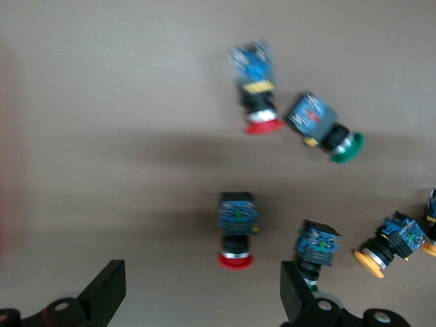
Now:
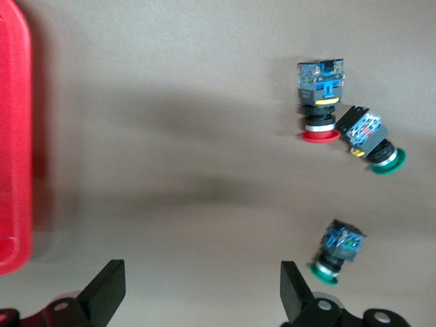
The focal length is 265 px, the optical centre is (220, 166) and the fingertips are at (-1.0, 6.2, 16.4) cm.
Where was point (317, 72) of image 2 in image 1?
[241, 56]
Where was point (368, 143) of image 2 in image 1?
[319, 130]
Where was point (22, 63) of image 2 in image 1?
out of view
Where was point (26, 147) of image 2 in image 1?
out of view
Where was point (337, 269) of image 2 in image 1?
[315, 276]
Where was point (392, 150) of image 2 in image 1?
[347, 136]
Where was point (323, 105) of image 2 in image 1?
[258, 93]
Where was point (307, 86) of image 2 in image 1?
[239, 75]
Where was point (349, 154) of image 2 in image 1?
[304, 145]
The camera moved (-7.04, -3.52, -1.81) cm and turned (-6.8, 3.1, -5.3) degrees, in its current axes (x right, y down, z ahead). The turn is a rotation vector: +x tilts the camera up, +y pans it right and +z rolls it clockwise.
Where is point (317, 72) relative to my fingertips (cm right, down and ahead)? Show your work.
In image 1: (241, 56)
Lens distortion: small
With the camera's turn undone = (241, 56) rotated by (6.8, -3.1, 5.3) degrees = (240, 20)
Shift in x = 240 − 317 = -77 px
Pixels from centre = 240 − 220 = 20 px
Depth = (focal length × move right − pixels from centre × move ahead) ÷ shift = (265 × (-7.04) − 20 × (-1.81)) ÷ (-77) = (-1865.6 − (-36.2)) ÷ (-77) = -1829.4 ÷ (-77) = 23.8 cm
Right of the camera ≈ 8.8 cm
Down from the camera ≈ -8.6 cm
Offset = (right, down, depth) − fingertips = (8.8, -8.6, 23.8) − (-1.0, 6.2, 16.4) = (9.8, -14.8, 7.4) cm
Between the fingers? no
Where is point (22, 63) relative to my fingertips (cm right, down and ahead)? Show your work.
In image 1: out of view, so can't triangulate
Depth by eye ≈ 20.1 cm
Right of the camera = (x − centre x) × depth ÷ focal length = (22 − 220) × 20.1 ÷ 265 = -15.0 cm
Down from the camera = (y − centre y) × depth ÷ focal length = (63 − 166) × 20.1 ÷ 265 = -7.8 cm
Offset = (right, down, depth) − fingertips = (-15.0, -7.8, 20.1) − (-1.0, 6.2, 16.4) = (-14.0, -14.0, 3.7) cm
Between the fingers? no
